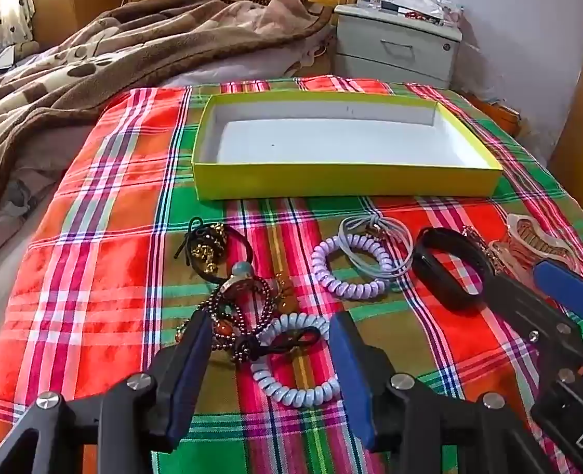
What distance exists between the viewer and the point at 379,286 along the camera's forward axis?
0.190 meters

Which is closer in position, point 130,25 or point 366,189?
point 366,189

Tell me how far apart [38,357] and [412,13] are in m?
1.184

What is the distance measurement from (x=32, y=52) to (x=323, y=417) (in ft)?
8.461

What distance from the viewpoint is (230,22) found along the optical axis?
93.3 centimetres

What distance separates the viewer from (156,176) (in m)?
0.265

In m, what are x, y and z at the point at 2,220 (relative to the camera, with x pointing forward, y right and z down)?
(0.312, -0.405, -0.024)

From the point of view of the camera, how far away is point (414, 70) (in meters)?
0.850

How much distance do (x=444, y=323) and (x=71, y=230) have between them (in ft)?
0.912

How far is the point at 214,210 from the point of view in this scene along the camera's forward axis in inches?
9.36

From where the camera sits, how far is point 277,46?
2.258 ft

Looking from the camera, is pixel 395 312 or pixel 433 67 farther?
pixel 433 67

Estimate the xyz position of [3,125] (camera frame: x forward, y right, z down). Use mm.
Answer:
(426, -586, -233)

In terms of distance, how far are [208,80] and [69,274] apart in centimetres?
51.8

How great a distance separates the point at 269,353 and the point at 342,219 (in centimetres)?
11.6

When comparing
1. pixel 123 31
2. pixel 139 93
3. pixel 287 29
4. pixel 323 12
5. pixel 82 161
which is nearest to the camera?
pixel 82 161

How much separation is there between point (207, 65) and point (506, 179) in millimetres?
574

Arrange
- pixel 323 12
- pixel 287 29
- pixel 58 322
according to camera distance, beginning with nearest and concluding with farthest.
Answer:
pixel 58 322 → pixel 287 29 → pixel 323 12

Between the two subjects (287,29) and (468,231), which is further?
(287,29)

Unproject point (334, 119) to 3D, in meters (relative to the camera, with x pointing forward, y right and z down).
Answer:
(0.353, 0.051, -0.136)

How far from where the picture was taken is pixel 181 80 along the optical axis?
0.536m

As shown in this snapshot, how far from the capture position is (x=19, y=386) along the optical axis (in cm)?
12.2

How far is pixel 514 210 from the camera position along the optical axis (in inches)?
10.28
